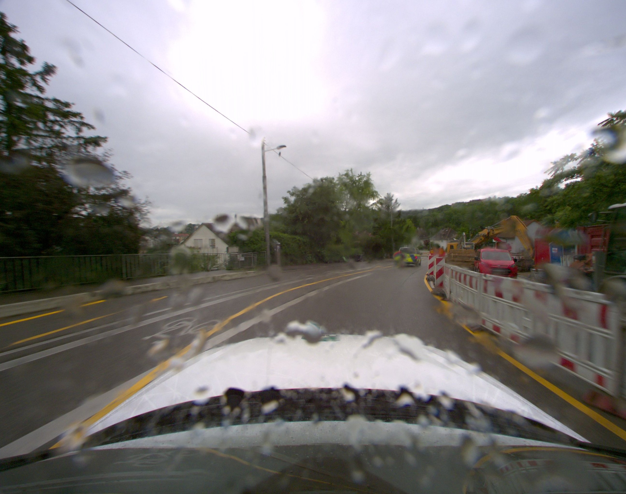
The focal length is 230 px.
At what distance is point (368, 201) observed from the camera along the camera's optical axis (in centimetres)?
3834

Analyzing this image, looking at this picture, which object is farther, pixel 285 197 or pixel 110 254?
pixel 285 197

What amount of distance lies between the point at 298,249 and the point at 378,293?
1308 centimetres

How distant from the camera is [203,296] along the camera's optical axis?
6868mm

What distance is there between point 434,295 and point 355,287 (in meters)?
2.68

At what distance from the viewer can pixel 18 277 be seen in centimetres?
687

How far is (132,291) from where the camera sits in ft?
22.7

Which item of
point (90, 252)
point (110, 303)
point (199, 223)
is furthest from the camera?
point (199, 223)

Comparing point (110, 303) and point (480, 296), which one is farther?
point (110, 303)

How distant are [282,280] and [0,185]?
896 cm

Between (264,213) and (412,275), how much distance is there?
1052 centimetres

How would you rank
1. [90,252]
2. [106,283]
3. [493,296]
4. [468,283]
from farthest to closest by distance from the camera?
[90,252] > [106,283] > [468,283] > [493,296]

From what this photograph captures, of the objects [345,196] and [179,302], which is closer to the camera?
[179,302]

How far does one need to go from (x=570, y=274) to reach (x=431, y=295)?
3433 mm

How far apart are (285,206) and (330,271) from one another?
12.5 meters

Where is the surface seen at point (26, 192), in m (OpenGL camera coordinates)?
(-8.79, 1.59, -7.09)

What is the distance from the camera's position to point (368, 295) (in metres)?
7.49

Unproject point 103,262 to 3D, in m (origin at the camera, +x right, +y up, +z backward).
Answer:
(-8.25, -0.64, -9.01)

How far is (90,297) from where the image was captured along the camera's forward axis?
5.95 m

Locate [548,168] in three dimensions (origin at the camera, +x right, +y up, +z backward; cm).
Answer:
(943, 312, -957)

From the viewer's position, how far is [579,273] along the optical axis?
20.4 ft

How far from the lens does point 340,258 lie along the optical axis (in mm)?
27257

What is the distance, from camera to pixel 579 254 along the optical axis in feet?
20.1
